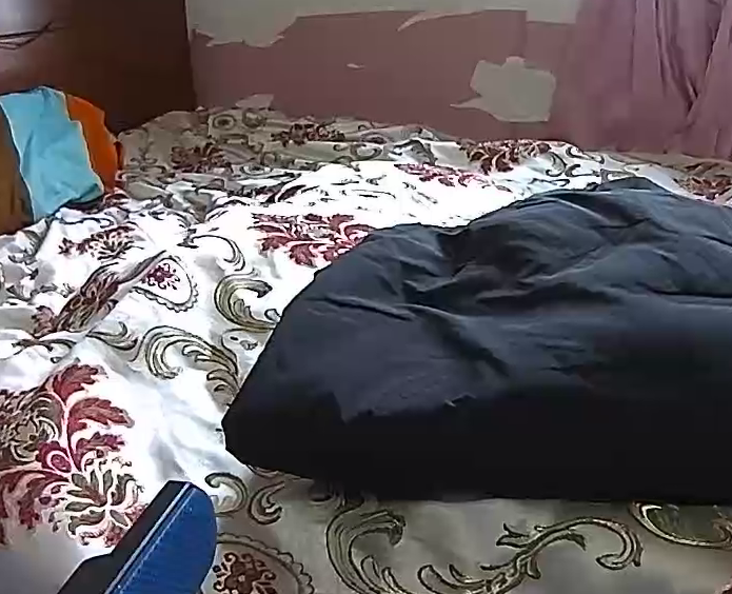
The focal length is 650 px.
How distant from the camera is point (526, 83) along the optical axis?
1.592m

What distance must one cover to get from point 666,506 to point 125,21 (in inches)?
65.56

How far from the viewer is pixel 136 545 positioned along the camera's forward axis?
0.095 meters

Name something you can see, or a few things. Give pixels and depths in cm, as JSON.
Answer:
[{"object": "folded black padded garment", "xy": [622, 349], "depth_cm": 33.4}, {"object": "floral cover", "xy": [391, 582], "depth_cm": 32.3}]

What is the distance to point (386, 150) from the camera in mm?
1366

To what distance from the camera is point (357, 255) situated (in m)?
0.496

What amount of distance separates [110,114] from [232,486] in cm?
136.4

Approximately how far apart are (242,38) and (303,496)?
1743 mm

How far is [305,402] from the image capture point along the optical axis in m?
0.360

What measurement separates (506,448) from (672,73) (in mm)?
1354

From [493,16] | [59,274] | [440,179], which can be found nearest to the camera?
[59,274]

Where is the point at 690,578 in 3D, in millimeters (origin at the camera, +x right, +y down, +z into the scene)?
(163, 148, 284)

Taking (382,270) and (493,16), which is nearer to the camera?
(382,270)

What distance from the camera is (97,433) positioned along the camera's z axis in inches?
16.19

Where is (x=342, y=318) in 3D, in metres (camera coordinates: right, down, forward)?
(-0.015, 0.014, 0.416)

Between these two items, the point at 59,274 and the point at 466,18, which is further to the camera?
the point at 466,18

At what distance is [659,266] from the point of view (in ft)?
1.269

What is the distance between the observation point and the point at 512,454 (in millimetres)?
331
